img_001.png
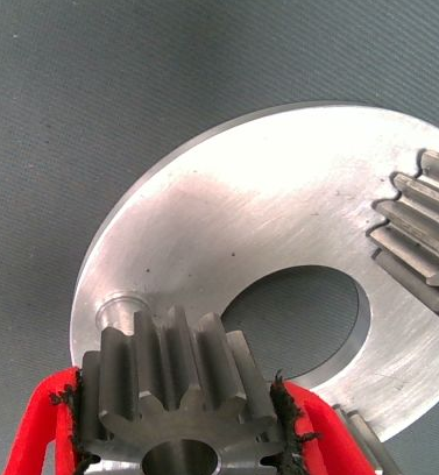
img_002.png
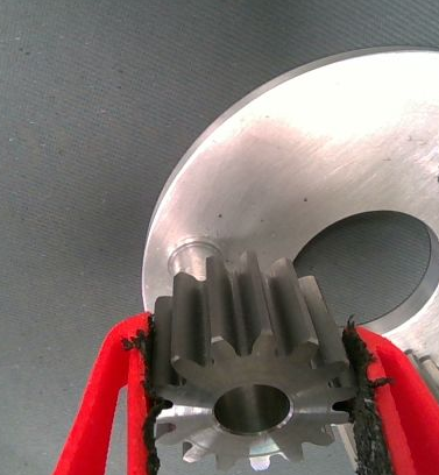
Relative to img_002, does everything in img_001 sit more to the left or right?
Left.
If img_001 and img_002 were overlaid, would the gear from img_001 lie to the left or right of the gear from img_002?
Left.
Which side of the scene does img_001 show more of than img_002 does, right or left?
Right.
